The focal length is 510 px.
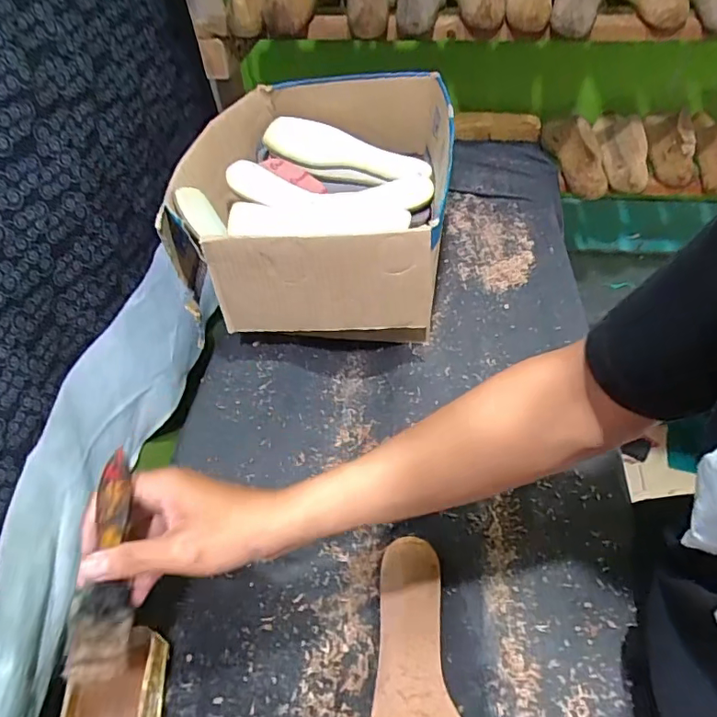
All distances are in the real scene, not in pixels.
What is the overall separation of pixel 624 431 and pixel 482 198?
1.838 feet

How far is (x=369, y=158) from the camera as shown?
73.2cm

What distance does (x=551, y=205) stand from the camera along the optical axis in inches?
31.00

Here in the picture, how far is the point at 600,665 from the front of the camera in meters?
0.410

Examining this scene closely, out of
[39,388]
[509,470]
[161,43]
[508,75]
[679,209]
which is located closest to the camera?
[509,470]

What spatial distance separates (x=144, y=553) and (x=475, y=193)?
0.713 m

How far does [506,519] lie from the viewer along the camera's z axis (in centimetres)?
49.2

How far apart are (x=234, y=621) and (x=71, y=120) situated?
0.578m

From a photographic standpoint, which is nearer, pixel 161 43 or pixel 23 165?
pixel 23 165

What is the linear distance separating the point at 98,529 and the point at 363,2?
0.689 meters

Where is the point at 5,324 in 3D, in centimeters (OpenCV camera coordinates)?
(-38.4, -3.6, 55.5)

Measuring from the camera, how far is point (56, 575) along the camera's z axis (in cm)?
63.0

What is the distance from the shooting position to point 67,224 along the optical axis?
0.615 meters

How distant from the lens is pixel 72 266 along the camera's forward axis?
2.095 feet

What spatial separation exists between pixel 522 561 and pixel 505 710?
11.8cm

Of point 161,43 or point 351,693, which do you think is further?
point 161,43

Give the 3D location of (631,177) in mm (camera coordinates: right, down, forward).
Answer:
(437, -288, 815)

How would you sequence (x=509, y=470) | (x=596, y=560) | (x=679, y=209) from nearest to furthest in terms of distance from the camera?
(x=509, y=470) < (x=596, y=560) < (x=679, y=209)

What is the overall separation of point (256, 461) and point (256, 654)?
0.177 metres

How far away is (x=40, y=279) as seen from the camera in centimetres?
59.8

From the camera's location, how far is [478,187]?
2.732ft

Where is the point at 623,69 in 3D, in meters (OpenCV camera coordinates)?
(0.542, -0.591, 1.044)

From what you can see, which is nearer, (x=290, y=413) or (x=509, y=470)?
(x=509, y=470)
